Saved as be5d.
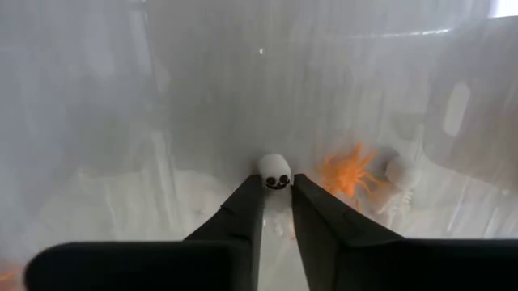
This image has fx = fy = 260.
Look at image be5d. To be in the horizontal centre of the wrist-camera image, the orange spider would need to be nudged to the left.
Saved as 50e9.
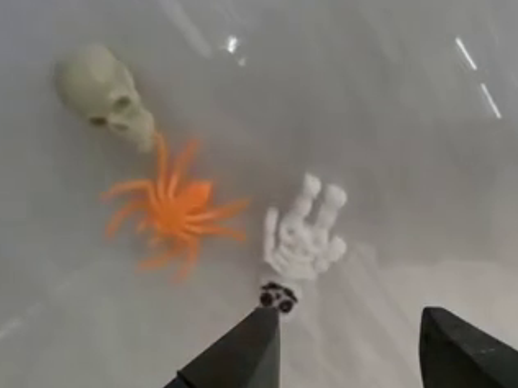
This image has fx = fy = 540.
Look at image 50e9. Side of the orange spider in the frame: left.
